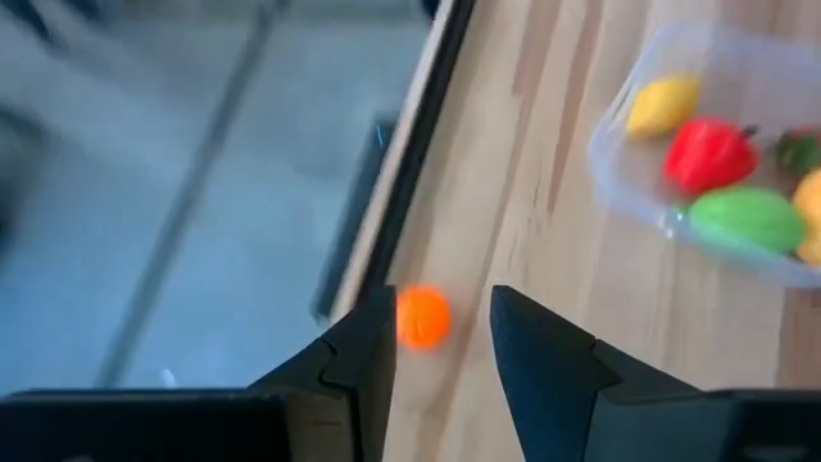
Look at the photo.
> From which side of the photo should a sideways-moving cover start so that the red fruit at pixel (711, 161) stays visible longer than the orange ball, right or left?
Left
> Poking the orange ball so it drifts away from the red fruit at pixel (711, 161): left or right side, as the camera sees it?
Right
